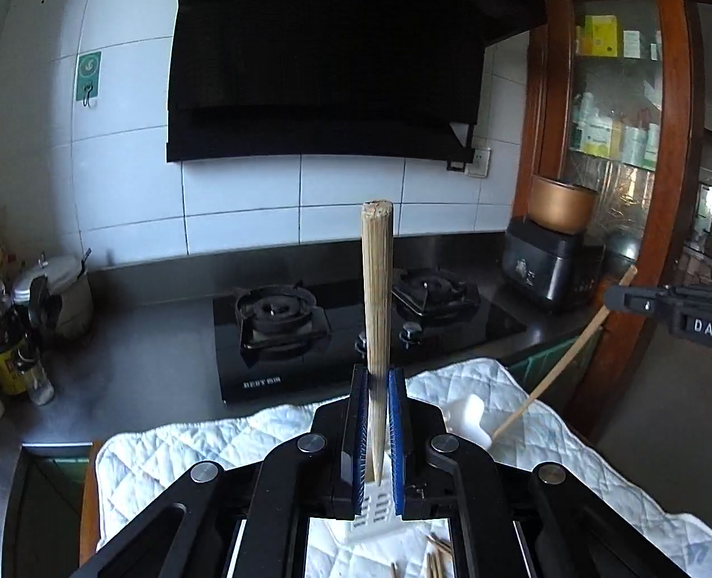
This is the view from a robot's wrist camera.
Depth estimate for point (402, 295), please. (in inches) ~37.0 inches.
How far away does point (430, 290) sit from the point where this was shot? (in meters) ~0.919 meters.
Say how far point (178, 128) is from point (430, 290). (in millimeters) ~776 millimeters.
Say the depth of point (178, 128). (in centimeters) ~69.4 centimeters.
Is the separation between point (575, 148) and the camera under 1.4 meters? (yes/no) Yes.
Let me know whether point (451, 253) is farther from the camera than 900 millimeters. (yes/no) Yes.
